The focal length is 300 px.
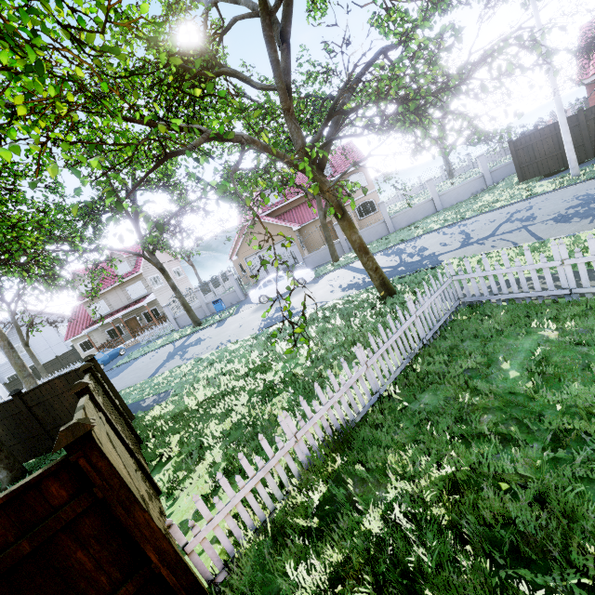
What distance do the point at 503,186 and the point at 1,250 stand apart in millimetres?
25177

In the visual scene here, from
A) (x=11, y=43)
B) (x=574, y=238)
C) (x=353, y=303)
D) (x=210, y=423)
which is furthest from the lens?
(x=353, y=303)

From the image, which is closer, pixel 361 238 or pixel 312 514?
pixel 312 514

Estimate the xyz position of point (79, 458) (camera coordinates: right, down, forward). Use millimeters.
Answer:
(-2017, 1492, 2752)

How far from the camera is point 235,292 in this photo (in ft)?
83.2

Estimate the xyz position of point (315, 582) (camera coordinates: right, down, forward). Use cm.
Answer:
(17, 271, 282)

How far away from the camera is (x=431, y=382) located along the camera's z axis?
5.05m

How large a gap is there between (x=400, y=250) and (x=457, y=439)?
13.8 metres

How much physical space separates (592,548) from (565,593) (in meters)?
0.40

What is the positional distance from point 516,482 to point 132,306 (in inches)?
1264

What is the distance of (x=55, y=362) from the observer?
36031 millimetres

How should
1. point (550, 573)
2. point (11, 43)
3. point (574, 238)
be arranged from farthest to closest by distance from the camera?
point (574, 238)
point (11, 43)
point (550, 573)

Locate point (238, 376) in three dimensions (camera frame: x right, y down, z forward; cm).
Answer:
(-191, 255, 965)

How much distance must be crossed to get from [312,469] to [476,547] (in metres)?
2.09

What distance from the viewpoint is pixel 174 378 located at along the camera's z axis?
1264cm

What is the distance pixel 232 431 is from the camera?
244 inches

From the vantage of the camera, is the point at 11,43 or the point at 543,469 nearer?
the point at 543,469

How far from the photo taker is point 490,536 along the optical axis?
108 inches

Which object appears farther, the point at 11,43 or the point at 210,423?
the point at 210,423

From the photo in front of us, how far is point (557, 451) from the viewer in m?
3.16

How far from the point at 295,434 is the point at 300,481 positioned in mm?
635

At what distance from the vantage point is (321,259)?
78.8ft

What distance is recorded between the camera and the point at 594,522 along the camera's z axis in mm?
2441
